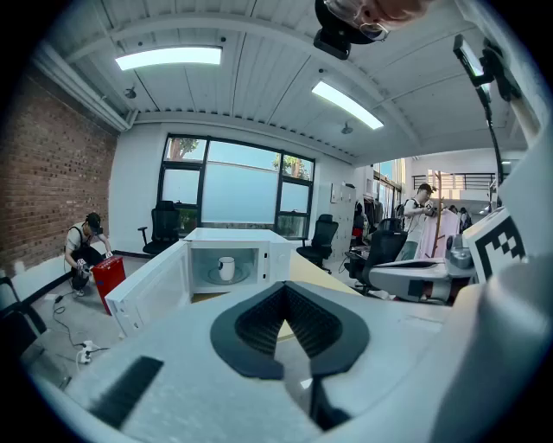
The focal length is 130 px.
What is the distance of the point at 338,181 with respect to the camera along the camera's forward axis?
3.053 meters

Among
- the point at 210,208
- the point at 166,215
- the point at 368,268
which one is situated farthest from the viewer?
the point at 210,208

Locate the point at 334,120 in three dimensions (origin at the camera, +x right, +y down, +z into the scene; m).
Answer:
(0.986, -1.707, 1.798)

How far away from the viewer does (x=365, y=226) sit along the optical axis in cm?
308.5

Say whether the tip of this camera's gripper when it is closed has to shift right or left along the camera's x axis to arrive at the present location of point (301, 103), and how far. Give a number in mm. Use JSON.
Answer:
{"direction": "right", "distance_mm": 353}

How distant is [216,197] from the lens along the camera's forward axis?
2552 mm

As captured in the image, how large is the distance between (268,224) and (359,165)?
9.336ft

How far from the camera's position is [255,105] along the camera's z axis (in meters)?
1.728

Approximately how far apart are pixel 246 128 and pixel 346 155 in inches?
99.39

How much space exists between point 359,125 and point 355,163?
1.519 meters

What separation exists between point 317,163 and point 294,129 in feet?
3.325

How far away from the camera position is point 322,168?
9.448ft

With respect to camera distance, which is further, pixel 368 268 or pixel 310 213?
pixel 310 213

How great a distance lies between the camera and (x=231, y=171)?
255.7 cm

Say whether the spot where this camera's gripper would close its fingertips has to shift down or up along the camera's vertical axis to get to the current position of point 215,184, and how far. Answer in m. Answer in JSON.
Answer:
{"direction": "up", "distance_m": 0.797}

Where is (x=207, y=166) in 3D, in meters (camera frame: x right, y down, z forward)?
(-1.425, -1.116, 2.394)

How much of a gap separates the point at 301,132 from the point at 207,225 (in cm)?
278.5

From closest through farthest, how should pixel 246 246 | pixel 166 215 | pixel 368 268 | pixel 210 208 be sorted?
pixel 246 246
pixel 368 268
pixel 166 215
pixel 210 208

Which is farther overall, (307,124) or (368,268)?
(307,124)

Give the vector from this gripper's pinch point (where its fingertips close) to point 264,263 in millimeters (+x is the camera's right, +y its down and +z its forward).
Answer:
(-63, 143, 468)

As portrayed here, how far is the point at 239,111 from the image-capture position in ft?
6.147

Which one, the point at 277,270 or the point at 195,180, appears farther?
the point at 195,180

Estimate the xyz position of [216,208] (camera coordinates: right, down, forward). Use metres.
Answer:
(-1.267, -0.263, 2.580)

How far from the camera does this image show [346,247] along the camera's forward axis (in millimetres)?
2948

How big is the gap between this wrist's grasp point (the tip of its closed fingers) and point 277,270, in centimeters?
50.0

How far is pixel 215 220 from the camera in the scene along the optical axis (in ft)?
8.564

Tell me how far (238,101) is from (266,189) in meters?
1.789
